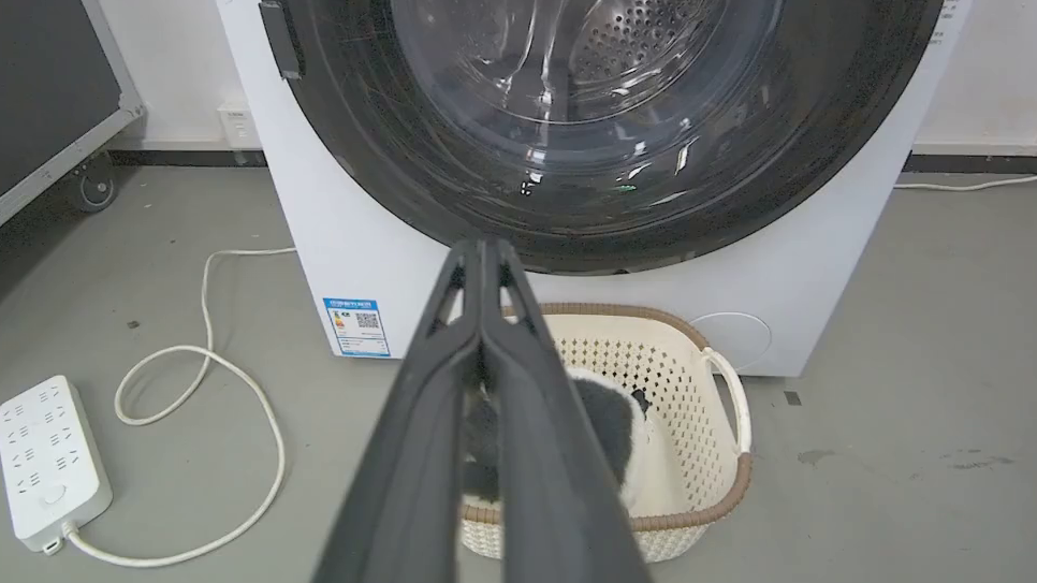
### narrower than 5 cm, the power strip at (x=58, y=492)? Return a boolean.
False

